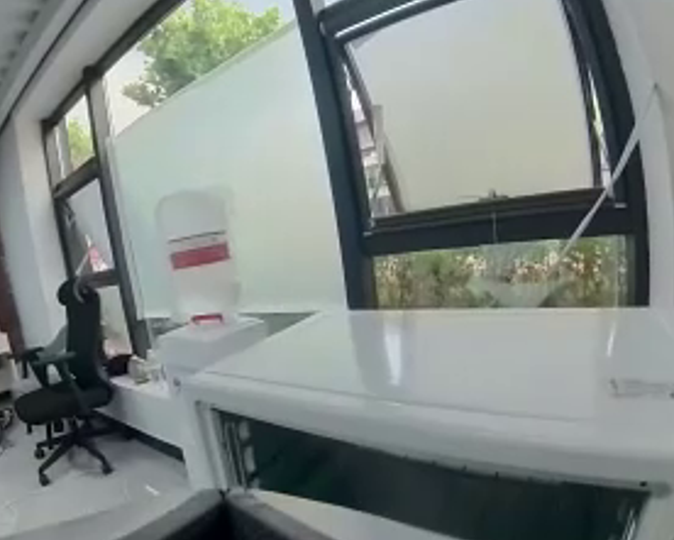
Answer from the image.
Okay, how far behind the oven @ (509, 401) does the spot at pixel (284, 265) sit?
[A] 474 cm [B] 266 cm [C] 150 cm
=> C
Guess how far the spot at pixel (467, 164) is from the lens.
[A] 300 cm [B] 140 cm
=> B
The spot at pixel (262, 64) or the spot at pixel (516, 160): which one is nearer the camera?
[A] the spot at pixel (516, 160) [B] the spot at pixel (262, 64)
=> A
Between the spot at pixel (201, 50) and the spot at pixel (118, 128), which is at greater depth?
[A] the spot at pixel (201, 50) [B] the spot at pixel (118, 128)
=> B
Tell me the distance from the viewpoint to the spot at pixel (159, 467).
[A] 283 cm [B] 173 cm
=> B
